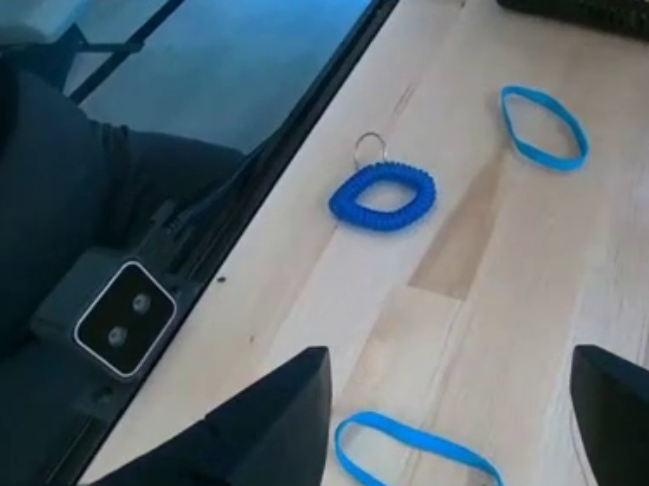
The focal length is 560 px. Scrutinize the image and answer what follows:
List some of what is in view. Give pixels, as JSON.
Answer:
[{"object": "blue rubber band", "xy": [419, 471]}]

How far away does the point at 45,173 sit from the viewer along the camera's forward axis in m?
0.584

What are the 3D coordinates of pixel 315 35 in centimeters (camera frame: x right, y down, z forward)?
(-2.0, -68.6, 191.7)

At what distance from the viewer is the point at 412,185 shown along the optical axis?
0.314 meters

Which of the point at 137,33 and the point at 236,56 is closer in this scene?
the point at 236,56

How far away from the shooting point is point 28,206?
562 millimetres

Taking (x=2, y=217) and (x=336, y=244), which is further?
(x=2, y=217)

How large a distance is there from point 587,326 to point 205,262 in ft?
0.661

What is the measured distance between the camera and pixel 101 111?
1917 millimetres

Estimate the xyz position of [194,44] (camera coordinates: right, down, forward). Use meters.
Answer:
(-0.432, -0.679, 2.040)

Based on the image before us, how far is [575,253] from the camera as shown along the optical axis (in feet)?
0.876

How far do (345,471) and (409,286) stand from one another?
94mm

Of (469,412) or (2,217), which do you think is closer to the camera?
(469,412)

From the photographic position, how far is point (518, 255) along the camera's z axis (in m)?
0.275

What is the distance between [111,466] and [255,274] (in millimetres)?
112

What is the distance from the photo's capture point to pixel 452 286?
10.77 inches

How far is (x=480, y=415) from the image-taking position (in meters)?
0.231

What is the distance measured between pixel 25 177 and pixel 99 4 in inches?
82.36
